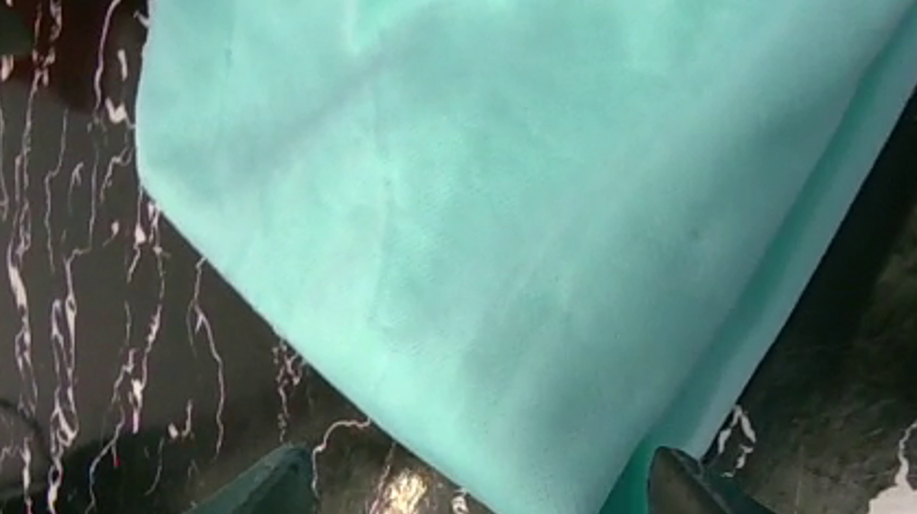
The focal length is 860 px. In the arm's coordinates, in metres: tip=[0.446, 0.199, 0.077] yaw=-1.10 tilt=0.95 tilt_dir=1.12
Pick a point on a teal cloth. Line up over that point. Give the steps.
Teal cloth: at (519, 103)
Where the gripper would land: (555, 437)
Offset right in the image ≈ -0.023 m
Offset up in the image ≈ 0.065 m
Image right, in the arm's axes = (cos(yaw), sin(yaw)) = (cos(-1.10), sin(-1.10)) = (0.454, -0.891)
Image up, in the arm's axes = (-sin(yaw), cos(yaw)) = (0.891, 0.454)
Move = offset right * image right + offset up * image up = -0.023 * (0.454, -0.891) + 0.065 * (0.891, 0.454) = (0.047, 0.050) m
New position = tip + move = (0.446, 0.199) + (0.047, 0.050) = (0.493, 0.249) m
Distance to move = sqrt(0.047^2 + 0.050^2) = 0.069 m
Lined up to begin with (within 0.02 m)? 0.069 >= 0.02, so no
